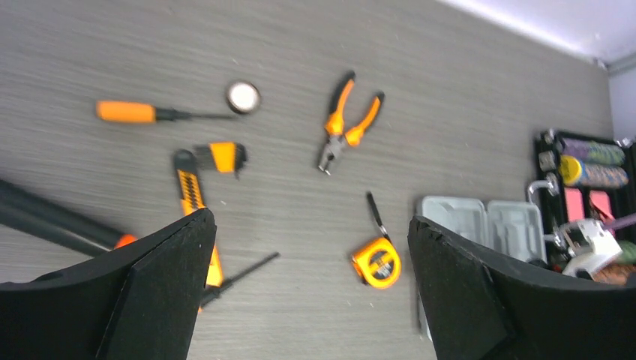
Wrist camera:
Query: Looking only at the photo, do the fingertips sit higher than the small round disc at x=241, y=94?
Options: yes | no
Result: no
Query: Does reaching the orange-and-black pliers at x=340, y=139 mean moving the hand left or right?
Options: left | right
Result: right
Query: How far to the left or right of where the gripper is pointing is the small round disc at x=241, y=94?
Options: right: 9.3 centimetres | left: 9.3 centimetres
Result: left: 9.3 centimetres
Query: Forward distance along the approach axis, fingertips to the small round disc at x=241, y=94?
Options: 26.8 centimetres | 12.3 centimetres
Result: 26.8 centimetres
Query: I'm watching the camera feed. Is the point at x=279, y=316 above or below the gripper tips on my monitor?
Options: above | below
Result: below
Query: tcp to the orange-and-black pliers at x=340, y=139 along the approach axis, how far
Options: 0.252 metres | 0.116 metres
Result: 0.252 metres
